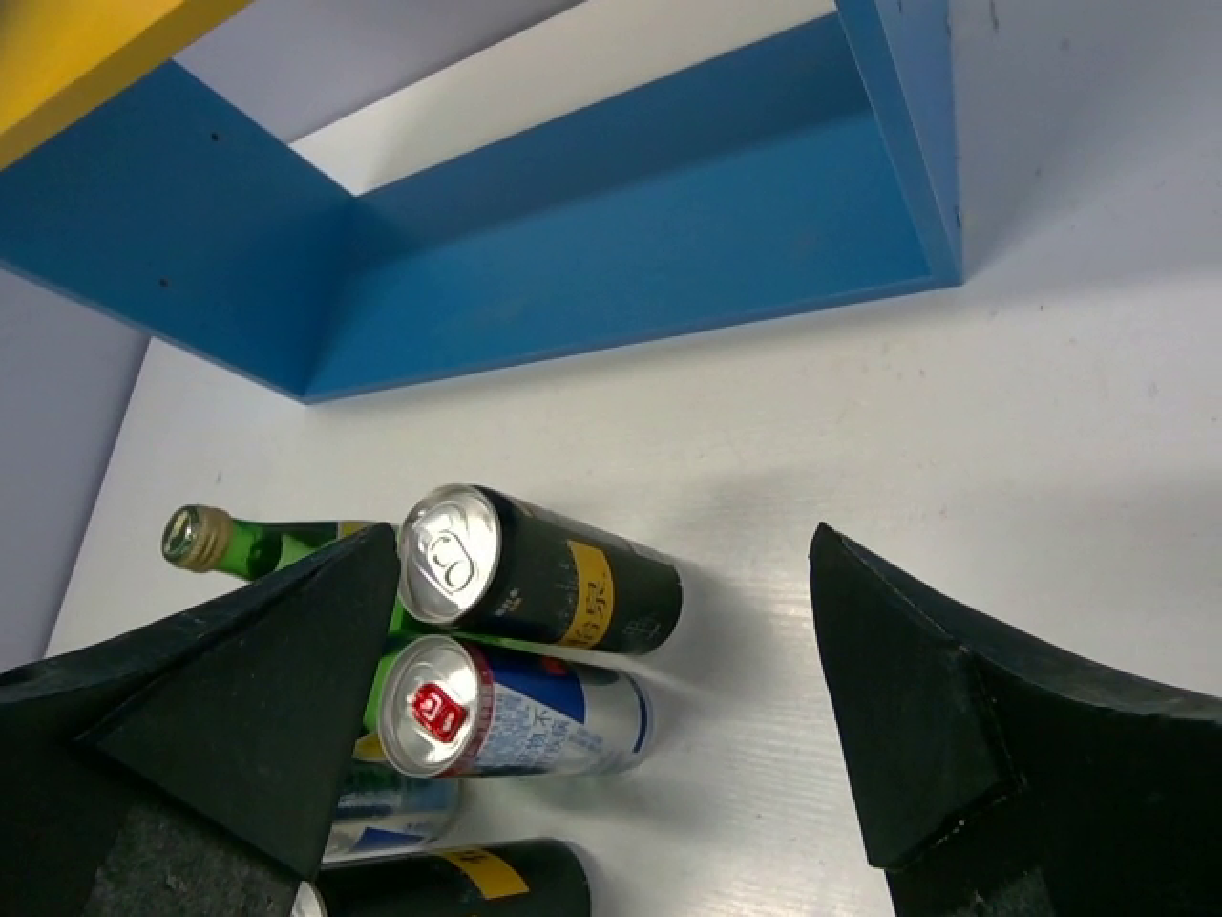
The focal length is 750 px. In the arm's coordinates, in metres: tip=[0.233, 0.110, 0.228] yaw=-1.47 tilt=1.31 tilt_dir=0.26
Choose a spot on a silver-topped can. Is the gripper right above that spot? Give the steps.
Silver-topped can: pixel (468, 711)
Spot straight below the gripper: (892, 662)
Error right in the image ~ -0.120 m
Error up in the image ~ -0.024 m
Image right, in the arm's axes = (cos(yaw), sin(yaw)) = (cos(-1.47), sin(-1.47)) = (0.101, -0.995)
Image up, in the arm's axes = (-sin(yaw), cos(yaw)) = (0.995, 0.101)
Move = error right * image right + error up * image up = -0.120 * (0.101, -0.995) + (-0.024) * (0.995, 0.101) = (-0.036, 0.117) m
Target = tip + move = (0.233, 0.110) + (-0.036, 0.117) = (0.197, 0.227) m
Distance to move = sqrt((-0.036)**2 + 0.117**2) = 0.122 m
Lined up (within 0.02 m)? 0.122 >= 0.02, so no
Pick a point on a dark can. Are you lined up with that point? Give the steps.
Dark can: pixel (499, 564)
Spot straight below the gripper: (892, 662)
Error right in the image ~ -0.099 m
Error up in the image ~ 0.026 m
Image right, in the arm's axes = (cos(yaw), sin(yaw)) = (cos(-1.47), sin(-1.47)) = (0.101, -0.995)
Image up, in the arm's axes = (-sin(yaw), cos(yaw)) = (0.995, 0.101)
Move = error right * image right + error up * image up = -0.099 * (0.101, -0.995) + 0.026 * (0.995, 0.101) = (0.016, 0.101) m
Target = tip + move = (0.233, 0.110) + (0.016, 0.101) = (0.249, 0.211) m
Distance to move = sqrt(0.016**2 + 0.101**2) = 0.102 m
Lined up (within 0.02 m)? 0.102 >= 0.02, so no
